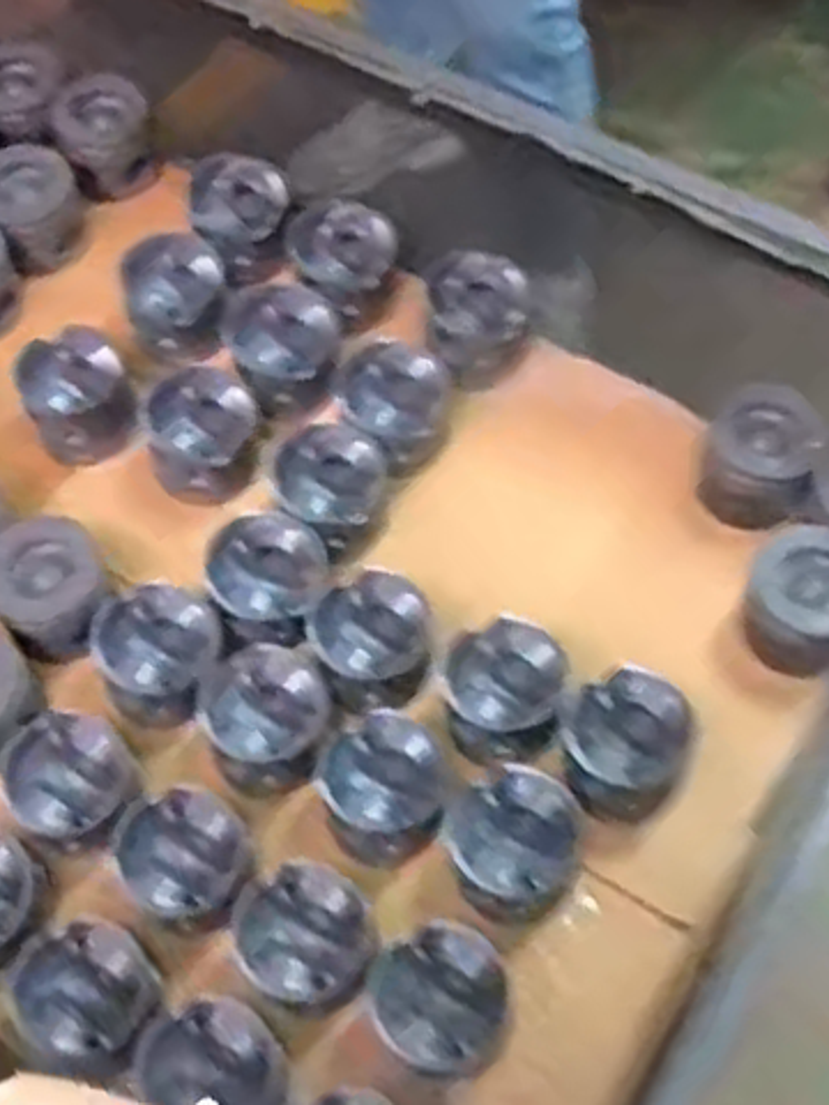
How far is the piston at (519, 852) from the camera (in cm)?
99.1
